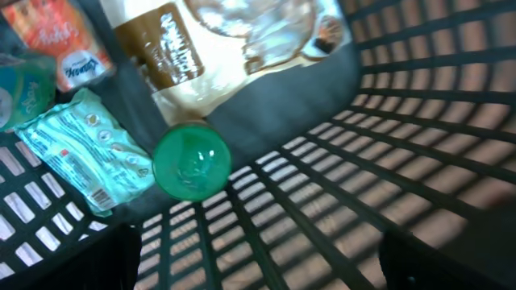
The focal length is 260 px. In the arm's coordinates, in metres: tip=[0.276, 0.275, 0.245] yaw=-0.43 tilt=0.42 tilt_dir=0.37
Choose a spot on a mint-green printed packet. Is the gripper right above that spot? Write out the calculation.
Mint-green printed packet: pixel (85, 149)
Going straight down, the gripper lands at: (211, 161)
Offset right in the image ≈ -0.112 m
Offset up in the image ≈ 0.004 m
Image right, in the arm's axes = (cos(yaw), sin(yaw)) = (cos(-0.43), sin(-0.43)) = (0.909, -0.417)
Image up, in the arm's axes = (-sin(yaw), cos(yaw)) = (0.417, 0.909)
Move = offset right × image right + offset up × image up = -0.112 × (0.909, -0.417) + 0.004 × (0.417, 0.909) = (-0.100, 0.050) m
Goal = tip + move = (0.276, 0.275) + (-0.100, 0.050) = (0.176, 0.325) m
Distance to move = √((-0.100)² + 0.050²) = 0.112 m
Lined up (within 0.02 m)? 0.112 ≥ 0.02, so no
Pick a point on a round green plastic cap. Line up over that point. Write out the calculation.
Round green plastic cap: pixel (191, 161)
Going straight down, the gripper lands at: (211, 161)
Offset right in the image ≈ -0.016 m
Offset up in the image ≈ 0.001 m
Image right, in the arm's axes = (cos(yaw), sin(yaw)) = (cos(-0.43), sin(-0.43)) = (0.909, -0.417)
Image up, in the arm's axes = (-sin(yaw), cos(yaw)) = (0.417, 0.909)
Move = offset right × image right + offset up × image up = -0.016 × (0.909, -0.417) + 0.001 × (0.417, 0.909) = (-0.014, 0.008) m
Goal = tip + move = (0.276, 0.275) + (-0.014, 0.008) = (0.262, 0.283) m
Distance to move = √((-0.014)² + 0.008²) = 0.016 m
Lined up already (within 0.02 m)? 0.016 < 0.02, so yes
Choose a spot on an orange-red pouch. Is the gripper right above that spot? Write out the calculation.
Orange-red pouch: pixel (69, 36)
Going straight down, the gripper lands at: (211, 161)
Offset right in the image ≈ -0.114 m
Offset up in the image ≈ 0.104 m
Image right, in the arm's axes = (cos(yaw), sin(yaw)) = (cos(-0.43), sin(-0.43)) = (0.909, -0.417)
Image up, in the arm's axes = (-sin(yaw), cos(yaw)) = (0.417, 0.909)
Move = offset right × image right + offset up × image up = -0.114 × (0.909, -0.417) + 0.104 × (0.417, 0.909) = (-0.060, 0.142) m
Goal = tip + move = (0.276, 0.275) + (-0.060, 0.142) = (0.216, 0.417) m
Distance to move = √((-0.060)² + 0.142²) = 0.154 m
Lined up (within 0.02 m)? 0.154 ≥ 0.02, so no
